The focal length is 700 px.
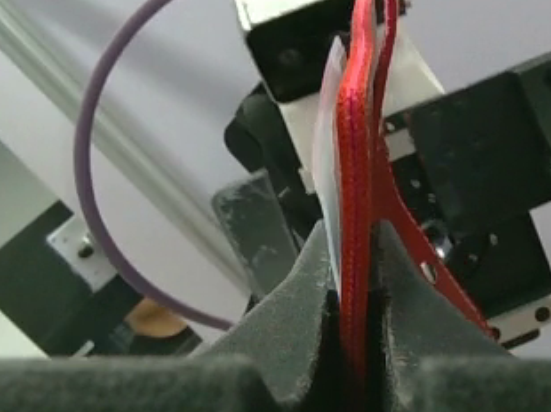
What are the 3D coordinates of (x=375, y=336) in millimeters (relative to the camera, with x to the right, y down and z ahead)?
(14, 17, 93)

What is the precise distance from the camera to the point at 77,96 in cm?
75.4

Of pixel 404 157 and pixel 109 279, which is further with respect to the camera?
pixel 109 279

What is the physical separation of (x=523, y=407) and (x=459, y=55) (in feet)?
1.994

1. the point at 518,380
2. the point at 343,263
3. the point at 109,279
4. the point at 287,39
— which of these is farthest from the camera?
the point at 109,279

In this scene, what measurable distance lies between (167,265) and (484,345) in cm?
99.5

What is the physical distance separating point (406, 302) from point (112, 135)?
0.690 metres

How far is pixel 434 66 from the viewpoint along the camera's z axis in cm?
61.6

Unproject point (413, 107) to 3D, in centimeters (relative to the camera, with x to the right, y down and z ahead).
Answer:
(4.9, -3.5, 24.3)

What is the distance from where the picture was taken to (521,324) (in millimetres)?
255

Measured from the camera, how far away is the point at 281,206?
235mm

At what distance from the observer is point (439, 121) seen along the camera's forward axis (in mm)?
238

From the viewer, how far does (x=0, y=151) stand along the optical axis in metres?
3.485

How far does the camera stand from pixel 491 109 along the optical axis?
23.6 cm

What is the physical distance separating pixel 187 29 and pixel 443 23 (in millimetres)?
253

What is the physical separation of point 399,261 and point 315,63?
14.6 centimetres

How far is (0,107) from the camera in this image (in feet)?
3.526

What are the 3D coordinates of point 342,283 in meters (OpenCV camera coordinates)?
(0.010, 0.011, 0.101)

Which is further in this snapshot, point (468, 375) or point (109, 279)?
point (109, 279)

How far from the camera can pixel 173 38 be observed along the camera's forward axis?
70.3 centimetres

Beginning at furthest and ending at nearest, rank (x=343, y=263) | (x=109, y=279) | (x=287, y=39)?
(x=109, y=279) → (x=287, y=39) → (x=343, y=263)

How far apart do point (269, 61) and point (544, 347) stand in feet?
1.861
